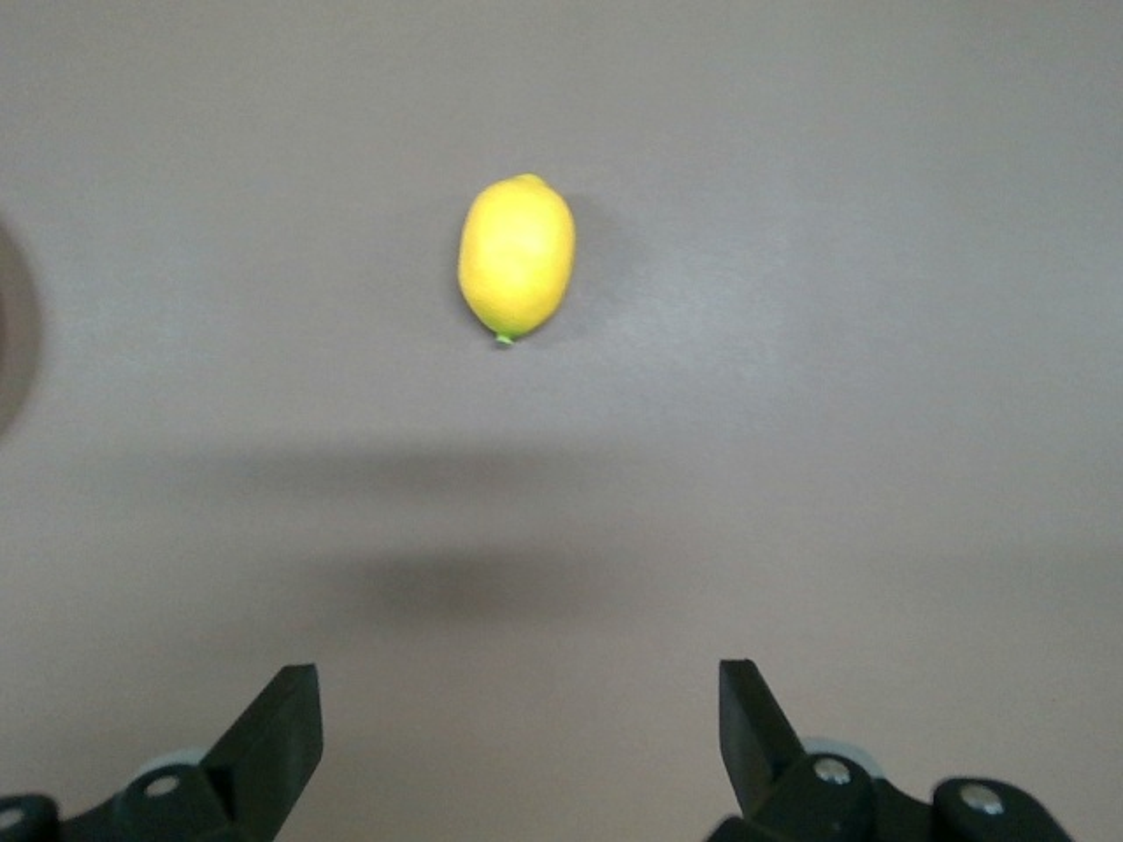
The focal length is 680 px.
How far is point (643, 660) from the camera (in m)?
0.424
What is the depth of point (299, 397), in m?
0.413
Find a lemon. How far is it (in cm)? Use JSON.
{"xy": [516, 255], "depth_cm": 34.9}
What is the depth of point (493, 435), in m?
0.414
